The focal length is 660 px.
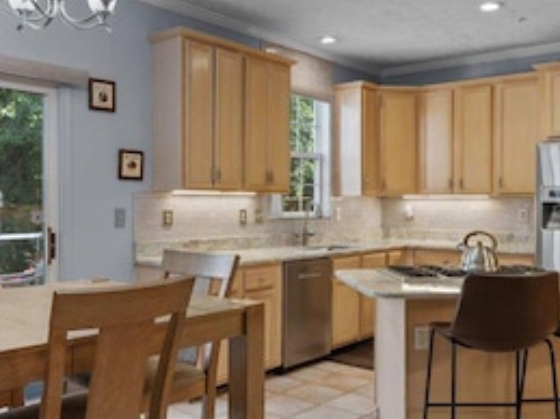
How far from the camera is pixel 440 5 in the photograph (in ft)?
15.4

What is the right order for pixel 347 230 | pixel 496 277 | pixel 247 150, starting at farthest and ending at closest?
pixel 347 230 → pixel 247 150 → pixel 496 277

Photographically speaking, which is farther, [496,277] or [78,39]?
[78,39]

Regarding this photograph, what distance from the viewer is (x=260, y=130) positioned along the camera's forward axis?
493 centimetres

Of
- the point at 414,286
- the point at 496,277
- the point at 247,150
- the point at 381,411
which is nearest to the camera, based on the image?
the point at 496,277

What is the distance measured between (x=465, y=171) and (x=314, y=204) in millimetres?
1404

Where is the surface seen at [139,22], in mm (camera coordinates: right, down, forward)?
(-933, -1234, 4317)

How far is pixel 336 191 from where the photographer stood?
6170 mm

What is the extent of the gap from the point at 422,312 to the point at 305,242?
2.73 metres

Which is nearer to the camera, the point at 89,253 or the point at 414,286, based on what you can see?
the point at 414,286

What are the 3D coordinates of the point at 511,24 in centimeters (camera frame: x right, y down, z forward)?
(180, -145, 520)

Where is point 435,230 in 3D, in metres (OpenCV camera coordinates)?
(1.53, 0.20, 6.54)

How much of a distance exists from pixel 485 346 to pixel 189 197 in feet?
8.74

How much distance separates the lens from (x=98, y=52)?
4060mm

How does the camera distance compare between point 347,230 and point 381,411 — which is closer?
point 381,411

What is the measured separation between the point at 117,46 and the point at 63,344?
2991 millimetres

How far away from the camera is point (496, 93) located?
5.86 metres

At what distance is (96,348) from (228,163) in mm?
3075

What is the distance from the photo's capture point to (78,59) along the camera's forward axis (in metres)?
3.95

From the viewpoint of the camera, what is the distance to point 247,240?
17.5 ft

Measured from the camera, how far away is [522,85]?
5.72 meters

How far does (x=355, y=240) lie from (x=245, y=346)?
168 inches

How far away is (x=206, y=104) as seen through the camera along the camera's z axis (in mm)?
4449
